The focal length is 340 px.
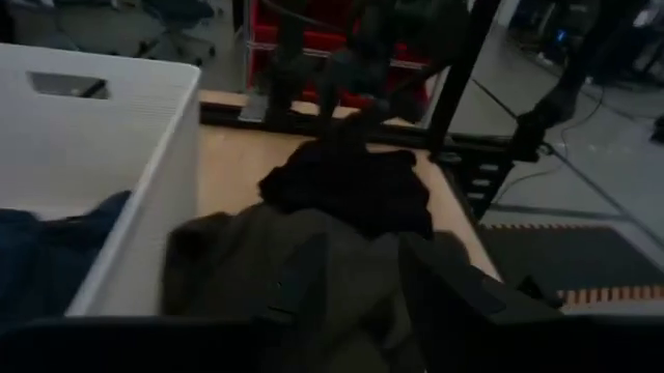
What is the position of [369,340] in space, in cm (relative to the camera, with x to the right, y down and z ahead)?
(3.0, 12.7, 28.2)

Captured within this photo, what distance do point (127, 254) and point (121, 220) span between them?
24 mm

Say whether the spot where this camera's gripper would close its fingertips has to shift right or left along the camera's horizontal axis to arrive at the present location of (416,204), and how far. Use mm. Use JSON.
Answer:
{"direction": "right", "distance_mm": 97}

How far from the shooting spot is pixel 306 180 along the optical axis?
0.451 m

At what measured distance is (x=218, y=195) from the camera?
21.32 inches

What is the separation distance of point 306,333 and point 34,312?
1.084ft

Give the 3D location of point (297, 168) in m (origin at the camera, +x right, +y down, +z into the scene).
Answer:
(-0.052, -0.030, 0.466)

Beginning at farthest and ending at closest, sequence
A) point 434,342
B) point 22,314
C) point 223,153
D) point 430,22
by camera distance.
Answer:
point 223,153 > point 430,22 > point 22,314 > point 434,342

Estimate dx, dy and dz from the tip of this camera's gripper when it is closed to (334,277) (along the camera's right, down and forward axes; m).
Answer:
(-0.010, 0.058, 0.186)

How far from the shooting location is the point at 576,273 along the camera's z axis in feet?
5.853

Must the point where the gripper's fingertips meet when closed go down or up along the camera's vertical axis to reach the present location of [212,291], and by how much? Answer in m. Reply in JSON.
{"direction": "down", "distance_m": 0.066}

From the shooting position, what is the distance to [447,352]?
73mm

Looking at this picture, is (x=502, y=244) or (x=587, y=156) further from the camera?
(x=587, y=156)

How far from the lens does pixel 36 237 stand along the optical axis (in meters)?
0.296

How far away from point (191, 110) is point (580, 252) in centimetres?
227.3

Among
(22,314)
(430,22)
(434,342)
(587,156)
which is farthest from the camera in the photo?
(587,156)

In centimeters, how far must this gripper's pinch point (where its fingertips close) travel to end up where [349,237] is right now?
22.6

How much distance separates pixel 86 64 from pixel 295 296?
43.8cm

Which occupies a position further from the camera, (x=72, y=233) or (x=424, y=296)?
(x=72, y=233)

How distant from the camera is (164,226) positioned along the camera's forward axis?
11.38 inches

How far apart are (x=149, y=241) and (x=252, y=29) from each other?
1.818 metres

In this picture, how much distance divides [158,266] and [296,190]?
201mm

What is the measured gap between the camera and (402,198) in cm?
44.1

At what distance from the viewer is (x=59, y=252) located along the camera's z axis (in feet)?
0.989

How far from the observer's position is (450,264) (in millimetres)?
81

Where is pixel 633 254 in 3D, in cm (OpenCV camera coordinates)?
(179.5, 38.9, 199.7)
